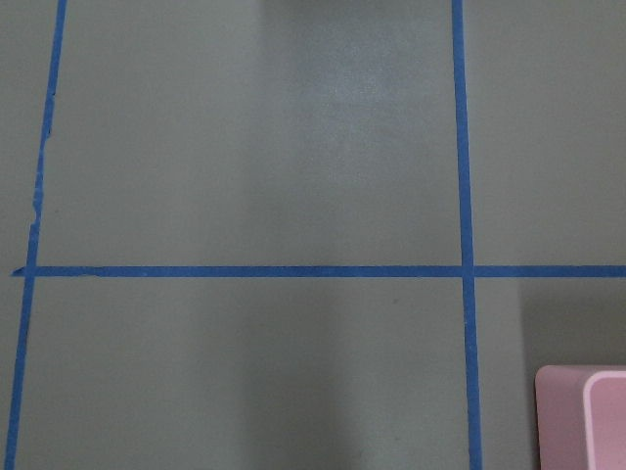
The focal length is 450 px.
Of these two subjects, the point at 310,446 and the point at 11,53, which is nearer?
the point at 310,446

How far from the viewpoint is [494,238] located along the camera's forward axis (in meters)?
0.397

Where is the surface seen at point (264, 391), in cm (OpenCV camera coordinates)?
(-4.3, 13.7, 39.4)

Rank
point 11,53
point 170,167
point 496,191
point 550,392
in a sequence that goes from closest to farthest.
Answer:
point 550,392
point 496,191
point 170,167
point 11,53

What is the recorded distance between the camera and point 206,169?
16.90 inches

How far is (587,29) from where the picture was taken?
42.0 centimetres

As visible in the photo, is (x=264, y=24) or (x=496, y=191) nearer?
(x=496, y=191)

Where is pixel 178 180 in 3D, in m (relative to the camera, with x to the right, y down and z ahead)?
(-0.129, -0.050, 0.430)

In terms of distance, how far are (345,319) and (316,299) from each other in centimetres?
3.1

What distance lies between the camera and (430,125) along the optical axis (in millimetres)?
417

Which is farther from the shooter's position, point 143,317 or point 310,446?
point 143,317

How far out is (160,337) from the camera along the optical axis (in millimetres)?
408

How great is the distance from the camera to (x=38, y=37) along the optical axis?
0.468 meters

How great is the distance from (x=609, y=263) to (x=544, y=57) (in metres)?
0.196

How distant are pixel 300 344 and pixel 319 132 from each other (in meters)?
0.195

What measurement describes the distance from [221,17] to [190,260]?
9.68 inches

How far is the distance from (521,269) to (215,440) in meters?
0.303

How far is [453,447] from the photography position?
374mm

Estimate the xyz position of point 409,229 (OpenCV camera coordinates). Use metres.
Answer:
(0.085, -0.003, 0.404)

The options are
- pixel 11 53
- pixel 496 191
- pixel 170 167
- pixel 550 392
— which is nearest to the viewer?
pixel 550 392

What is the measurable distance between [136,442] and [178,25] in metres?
0.397

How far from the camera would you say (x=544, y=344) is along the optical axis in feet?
1.248

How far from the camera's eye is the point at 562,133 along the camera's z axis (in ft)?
1.333
